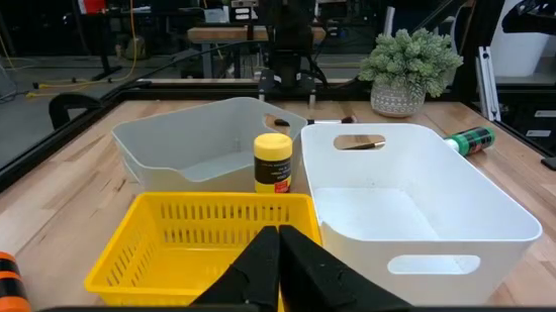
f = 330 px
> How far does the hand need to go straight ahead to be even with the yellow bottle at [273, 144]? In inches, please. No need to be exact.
7
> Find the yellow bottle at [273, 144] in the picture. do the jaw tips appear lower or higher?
lower
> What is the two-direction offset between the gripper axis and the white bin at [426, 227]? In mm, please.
right: 166 and down: 98
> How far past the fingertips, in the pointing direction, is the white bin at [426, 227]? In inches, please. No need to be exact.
8
